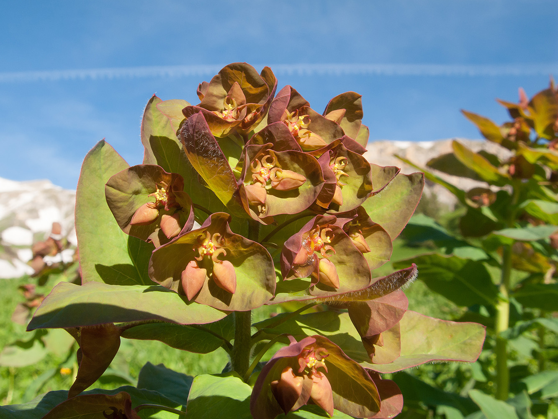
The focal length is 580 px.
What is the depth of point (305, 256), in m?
0.13
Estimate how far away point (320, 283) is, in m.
0.14
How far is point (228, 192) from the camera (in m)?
0.14
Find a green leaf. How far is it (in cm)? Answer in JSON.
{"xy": [116, 306], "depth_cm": 11.8}
